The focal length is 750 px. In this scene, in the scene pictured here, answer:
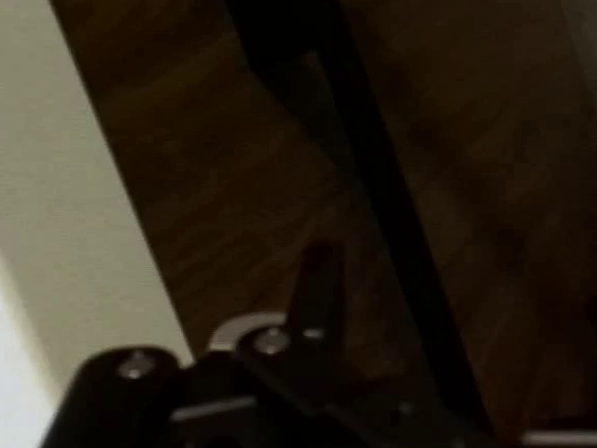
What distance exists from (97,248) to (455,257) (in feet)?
0.677

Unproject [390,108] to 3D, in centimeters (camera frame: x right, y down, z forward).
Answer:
(4.0, -4.9, 31.8)

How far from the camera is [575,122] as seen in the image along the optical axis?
67.3 centimetres

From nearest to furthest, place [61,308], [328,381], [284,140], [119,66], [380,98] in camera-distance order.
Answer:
[328,381]
[61,308]
[119,66]
[284,140]
[380,98]

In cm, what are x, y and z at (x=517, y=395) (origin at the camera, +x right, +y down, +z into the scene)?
(10.8, 8.5, 36.6)

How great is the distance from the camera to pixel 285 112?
0.247 meters

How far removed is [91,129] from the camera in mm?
175

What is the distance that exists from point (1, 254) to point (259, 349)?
0.063 m

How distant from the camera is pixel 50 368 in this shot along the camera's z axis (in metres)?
0.154

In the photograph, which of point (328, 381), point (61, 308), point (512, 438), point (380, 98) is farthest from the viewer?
point (512, 438)

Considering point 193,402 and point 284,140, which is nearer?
point 193,402

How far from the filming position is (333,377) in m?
0.108

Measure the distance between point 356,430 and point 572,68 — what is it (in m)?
0.724

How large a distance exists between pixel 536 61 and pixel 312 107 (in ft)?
1.297

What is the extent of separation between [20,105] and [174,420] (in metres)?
0.083

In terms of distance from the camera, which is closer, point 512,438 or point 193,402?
point 193,402

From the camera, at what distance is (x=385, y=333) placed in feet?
0.882

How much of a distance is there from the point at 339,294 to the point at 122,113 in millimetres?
79

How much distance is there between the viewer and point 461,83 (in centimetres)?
41.0

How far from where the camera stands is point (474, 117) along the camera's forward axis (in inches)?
16.31

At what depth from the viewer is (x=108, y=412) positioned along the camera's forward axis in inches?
4.06

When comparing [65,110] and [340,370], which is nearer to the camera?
[340,370]

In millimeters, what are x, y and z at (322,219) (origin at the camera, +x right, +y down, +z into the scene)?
(8, -2, 251)
